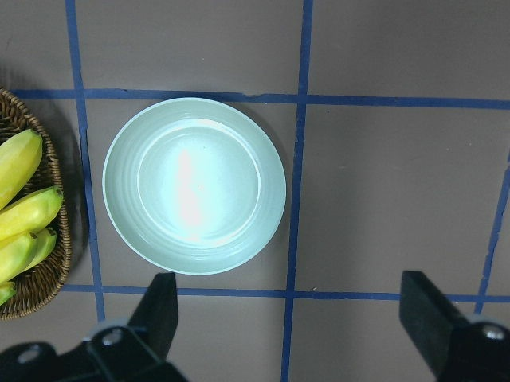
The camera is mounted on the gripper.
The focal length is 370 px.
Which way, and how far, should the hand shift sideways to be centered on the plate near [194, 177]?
left 9.3 centimetres
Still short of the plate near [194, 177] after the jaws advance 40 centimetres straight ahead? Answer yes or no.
no
